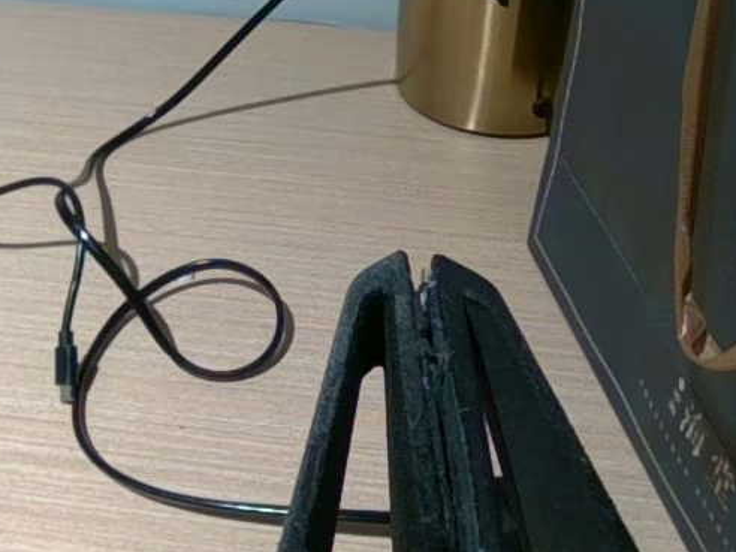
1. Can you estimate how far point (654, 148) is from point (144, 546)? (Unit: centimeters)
About 21.9 cm.
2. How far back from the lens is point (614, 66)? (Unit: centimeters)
About 35.3 cm.
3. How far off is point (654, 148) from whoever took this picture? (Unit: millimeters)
About 332 mm.
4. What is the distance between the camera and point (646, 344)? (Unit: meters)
About 0.355 m.
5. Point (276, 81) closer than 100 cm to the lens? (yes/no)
Yes.
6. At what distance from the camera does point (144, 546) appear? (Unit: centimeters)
About 32.5 cm.
